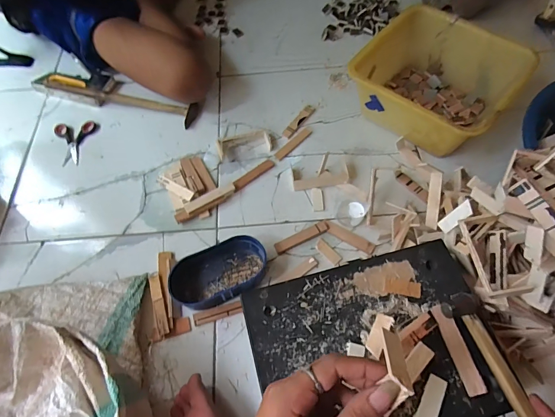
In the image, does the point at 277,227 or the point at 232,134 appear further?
the point at 232,134

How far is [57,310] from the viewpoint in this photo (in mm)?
555

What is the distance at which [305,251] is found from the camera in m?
0.612

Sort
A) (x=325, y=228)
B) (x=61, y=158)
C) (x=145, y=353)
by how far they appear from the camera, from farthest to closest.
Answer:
1. (x=61, y=158)
2. (x=325, y=228)
3. (x=145, y=353)

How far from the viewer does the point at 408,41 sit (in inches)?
29.93

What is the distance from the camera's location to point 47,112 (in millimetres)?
786

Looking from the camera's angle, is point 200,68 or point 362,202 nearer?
point 362,202

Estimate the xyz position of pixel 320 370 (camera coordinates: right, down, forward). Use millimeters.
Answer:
(32, 119, 265)

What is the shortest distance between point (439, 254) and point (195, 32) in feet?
2.304

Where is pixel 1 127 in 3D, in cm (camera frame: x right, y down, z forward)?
(-58.9, -17.2, 76.9)

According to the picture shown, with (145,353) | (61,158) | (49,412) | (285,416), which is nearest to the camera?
(285,416)

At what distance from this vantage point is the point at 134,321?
1.792 ft

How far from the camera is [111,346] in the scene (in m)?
0.528

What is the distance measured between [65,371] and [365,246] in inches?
18.20

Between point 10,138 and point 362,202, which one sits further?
point 10,138

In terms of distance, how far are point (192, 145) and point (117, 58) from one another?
0.231 metres

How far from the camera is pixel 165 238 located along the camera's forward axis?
636mm

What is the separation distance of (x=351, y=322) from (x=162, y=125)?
565mm

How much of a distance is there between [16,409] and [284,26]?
877 millimetres

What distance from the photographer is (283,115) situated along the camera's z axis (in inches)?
30.14

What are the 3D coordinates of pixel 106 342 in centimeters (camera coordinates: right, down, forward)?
(-25.1, 19.7, 52.8)

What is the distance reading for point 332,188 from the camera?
667mm

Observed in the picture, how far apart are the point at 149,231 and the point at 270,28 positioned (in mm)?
573
